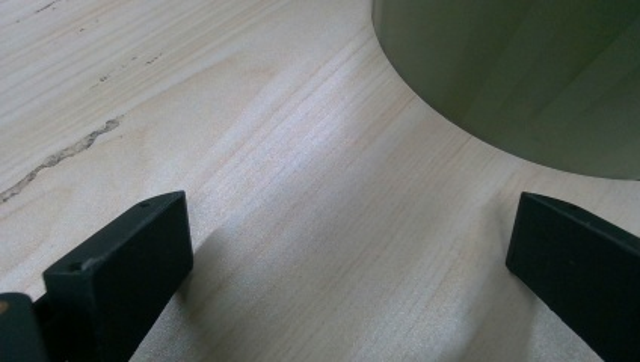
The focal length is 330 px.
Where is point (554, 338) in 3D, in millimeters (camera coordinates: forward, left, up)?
(87, -63, -42)

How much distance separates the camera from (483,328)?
8.8cm

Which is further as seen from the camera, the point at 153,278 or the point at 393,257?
the point at 393,257

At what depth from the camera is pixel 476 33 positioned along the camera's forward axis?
0.09 meters

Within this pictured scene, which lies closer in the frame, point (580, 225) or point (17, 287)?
point (580, 225)

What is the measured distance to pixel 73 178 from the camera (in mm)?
108

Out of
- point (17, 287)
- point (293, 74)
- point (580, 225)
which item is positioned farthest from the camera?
point (293, 74)

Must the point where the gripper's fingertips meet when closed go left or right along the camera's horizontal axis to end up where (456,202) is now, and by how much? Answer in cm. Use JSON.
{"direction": "right", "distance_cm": 3.4}

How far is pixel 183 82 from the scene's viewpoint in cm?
12.7

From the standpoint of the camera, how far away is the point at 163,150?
11.4 centimetres

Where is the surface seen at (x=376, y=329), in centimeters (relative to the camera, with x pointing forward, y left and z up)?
(8.8, -1.5, -4.0)

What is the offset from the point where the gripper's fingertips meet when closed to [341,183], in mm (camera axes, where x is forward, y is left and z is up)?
(-6, 2, 7)

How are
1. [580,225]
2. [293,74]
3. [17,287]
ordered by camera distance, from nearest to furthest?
[580,225] → [17,287] → [293,74]

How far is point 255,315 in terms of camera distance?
3.53 inches

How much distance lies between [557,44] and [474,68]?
0.02 metres

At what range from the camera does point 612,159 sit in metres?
0.10

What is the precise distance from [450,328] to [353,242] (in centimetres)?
3.5

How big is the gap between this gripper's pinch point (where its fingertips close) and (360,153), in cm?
1.8

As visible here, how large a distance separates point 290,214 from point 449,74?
0.07 m

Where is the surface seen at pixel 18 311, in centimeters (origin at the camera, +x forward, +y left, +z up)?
(4.5, 4.2, -1.8)

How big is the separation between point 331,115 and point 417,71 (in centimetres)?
3.4

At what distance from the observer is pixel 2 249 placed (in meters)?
0.10

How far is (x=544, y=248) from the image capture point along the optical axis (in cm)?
7.5

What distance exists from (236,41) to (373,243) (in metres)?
0.10

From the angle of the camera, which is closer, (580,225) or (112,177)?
(580,225)

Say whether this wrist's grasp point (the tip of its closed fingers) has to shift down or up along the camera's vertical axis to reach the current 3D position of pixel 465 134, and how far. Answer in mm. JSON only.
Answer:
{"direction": "up", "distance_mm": 24}

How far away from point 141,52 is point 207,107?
0.144 feet
